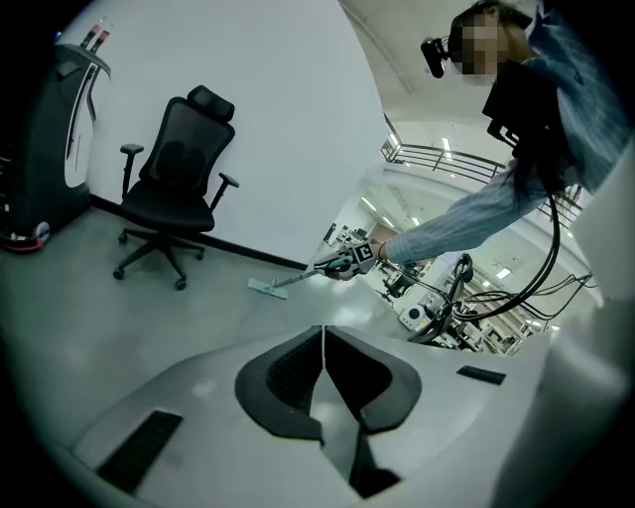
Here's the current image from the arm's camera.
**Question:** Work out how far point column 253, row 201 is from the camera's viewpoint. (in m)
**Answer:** 1.20 m

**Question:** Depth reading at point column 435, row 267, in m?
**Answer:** 2.03 m

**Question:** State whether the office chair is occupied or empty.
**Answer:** The office chair is empty.

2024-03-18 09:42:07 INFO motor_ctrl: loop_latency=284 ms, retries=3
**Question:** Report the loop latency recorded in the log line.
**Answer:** 284 ms

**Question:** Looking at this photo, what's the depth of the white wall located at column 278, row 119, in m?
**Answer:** 0.90 m

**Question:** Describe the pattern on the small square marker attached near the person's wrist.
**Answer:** It has a blocky black-and-white pattern.

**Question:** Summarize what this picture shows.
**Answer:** A fisheye view shows a person in a blue shirt with head-mounted gear reaching out with a device holding a light teal tool over a grey floor, near a black office chair and a white wall.

